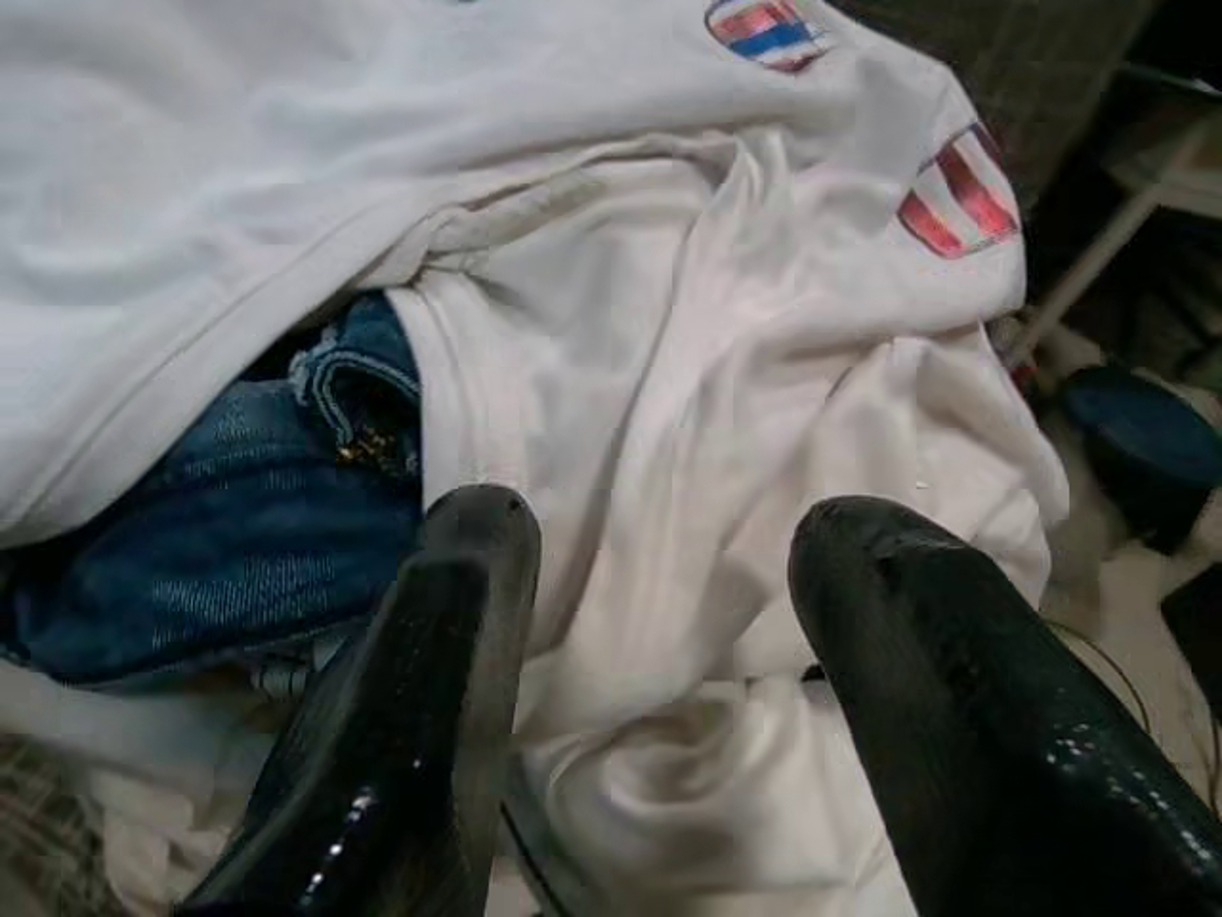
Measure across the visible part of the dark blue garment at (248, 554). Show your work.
Real size ≈ 4.2 cm
Endpoints: (175, 446), (304, 638)
Apparent size = √((304 − 175)² + (638 − 446)²) = 231 px
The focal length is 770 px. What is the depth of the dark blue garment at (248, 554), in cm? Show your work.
Distance from the camera = focal length × real size / apparent size = 770 × 4.2 / 231 = 14.0 cm
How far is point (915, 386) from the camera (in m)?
0.175
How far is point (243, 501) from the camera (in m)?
0.141
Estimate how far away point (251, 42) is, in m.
0.181
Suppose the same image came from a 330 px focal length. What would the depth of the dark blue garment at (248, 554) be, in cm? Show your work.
Distance from the camera = focal length × real size / apparent size = 330 × 4.2 / 231 = 6.0 cm
